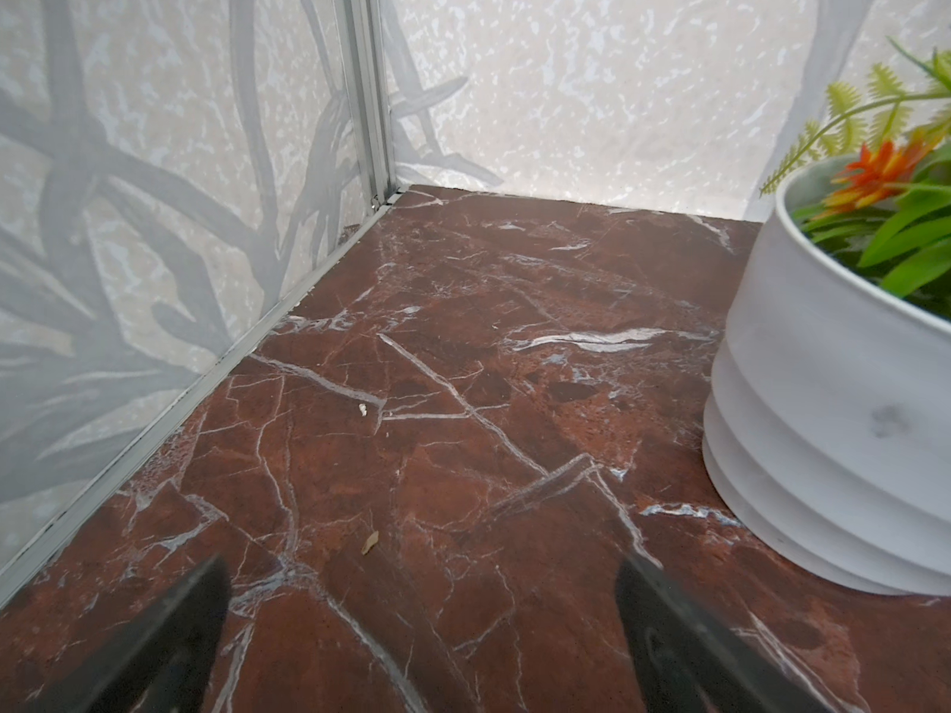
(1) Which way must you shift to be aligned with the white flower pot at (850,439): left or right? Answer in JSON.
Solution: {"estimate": "right"}
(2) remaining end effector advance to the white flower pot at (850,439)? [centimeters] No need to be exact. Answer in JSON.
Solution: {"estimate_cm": 3}
